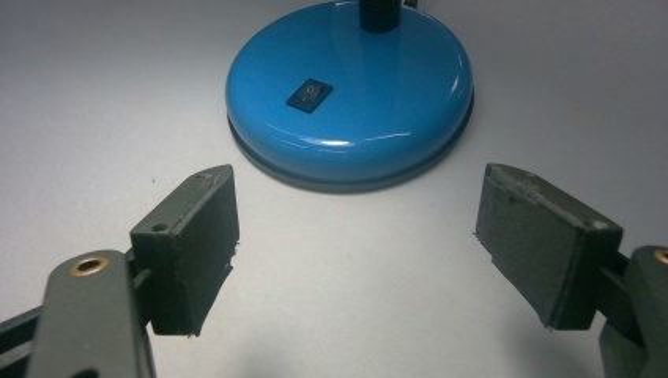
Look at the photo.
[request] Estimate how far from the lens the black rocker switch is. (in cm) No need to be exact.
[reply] 17
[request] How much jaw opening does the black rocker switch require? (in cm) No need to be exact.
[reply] 2
